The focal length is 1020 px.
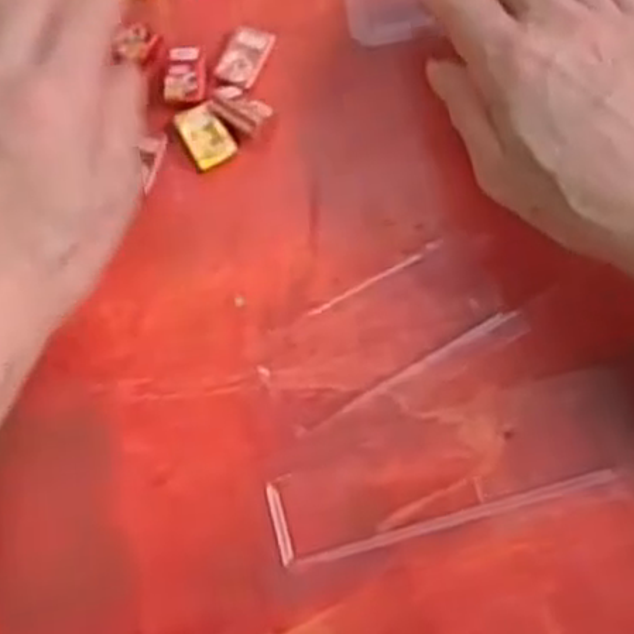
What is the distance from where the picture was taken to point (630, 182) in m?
0.318

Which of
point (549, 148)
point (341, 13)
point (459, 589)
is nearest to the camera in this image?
point (549, 148)

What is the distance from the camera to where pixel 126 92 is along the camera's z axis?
1.177 ft

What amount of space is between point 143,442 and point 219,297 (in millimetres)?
61

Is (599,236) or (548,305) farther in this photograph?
(548,305)

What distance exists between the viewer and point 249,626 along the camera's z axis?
0.372 meters

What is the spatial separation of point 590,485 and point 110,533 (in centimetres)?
17.2

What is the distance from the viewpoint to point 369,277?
39.5 centimetres

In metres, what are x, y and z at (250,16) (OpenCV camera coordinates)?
(-0.028, -0.126, 0.418)

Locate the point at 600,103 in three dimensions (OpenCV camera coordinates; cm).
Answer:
(9.2, -6.9, 32.0)

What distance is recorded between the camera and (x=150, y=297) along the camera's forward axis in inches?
15.67

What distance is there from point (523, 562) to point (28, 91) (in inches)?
9.26

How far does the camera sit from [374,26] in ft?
1.349

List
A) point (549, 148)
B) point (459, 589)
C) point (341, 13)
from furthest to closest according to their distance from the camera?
point (341, 13), point (459, 589), point (549, 148)

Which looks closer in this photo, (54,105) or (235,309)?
(54,105)

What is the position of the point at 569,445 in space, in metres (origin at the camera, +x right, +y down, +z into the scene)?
(0.092, 0.046, 0.376)

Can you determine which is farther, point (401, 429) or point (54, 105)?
point (401, 429)

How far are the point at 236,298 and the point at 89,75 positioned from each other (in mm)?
103

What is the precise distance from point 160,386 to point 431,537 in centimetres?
11.3

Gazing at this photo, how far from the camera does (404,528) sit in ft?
1.228

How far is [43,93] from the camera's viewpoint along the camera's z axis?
335 mm

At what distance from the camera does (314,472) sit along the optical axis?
37.8 cm

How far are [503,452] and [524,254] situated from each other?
7.6 centimetres
